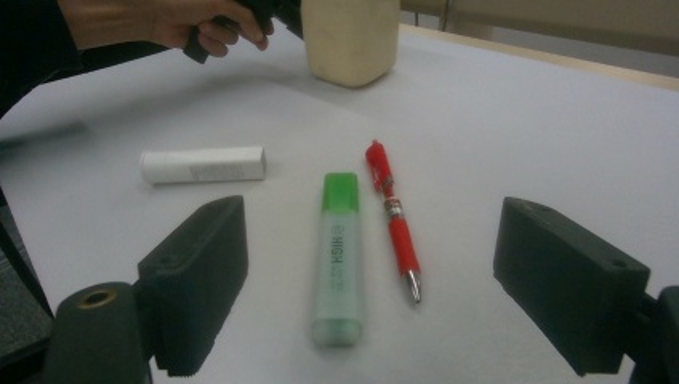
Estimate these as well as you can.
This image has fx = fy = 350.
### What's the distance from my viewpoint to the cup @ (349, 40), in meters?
It's roughly 0.34 meters from the lens.

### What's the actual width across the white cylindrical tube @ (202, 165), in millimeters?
My estimate is 24 millimeters.

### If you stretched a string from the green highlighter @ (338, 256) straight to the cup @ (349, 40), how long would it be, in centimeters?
Best guess: 24 centimeters.

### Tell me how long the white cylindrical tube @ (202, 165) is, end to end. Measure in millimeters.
Roughly 91 millimeters.

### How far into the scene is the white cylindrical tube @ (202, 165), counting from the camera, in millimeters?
Maybe 256 millimeters.

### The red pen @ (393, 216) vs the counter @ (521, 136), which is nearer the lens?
I'd say the red pen.

